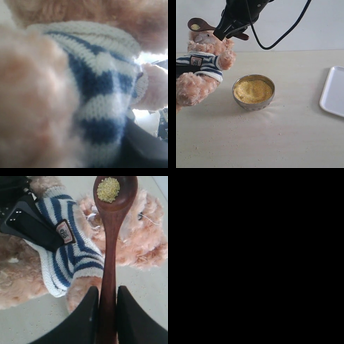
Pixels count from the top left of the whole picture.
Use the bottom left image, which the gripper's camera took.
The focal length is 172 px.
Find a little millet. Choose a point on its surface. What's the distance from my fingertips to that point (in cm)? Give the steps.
Where the fingertips would meet: at (107, 298), depth ~ 12.0 cm
Little millet: at (108, 189), depth ~ 13.1 cm
Ahead = object depth - fingertip depth = 13.1 - 12.0 = 1.1 cm
Right of the fingertips ~ 0.0 cm
Down from the fingertips ~ -8.0 cm
Straight-line distance = sqrt(ahead**2 + right**2 + down**2) = sqrt(1.1**2 + 0.0**2 + (-8.0)**2) = 8.1 cm
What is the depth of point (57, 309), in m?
0.356
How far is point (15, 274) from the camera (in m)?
0.198
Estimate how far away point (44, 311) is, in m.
0.350
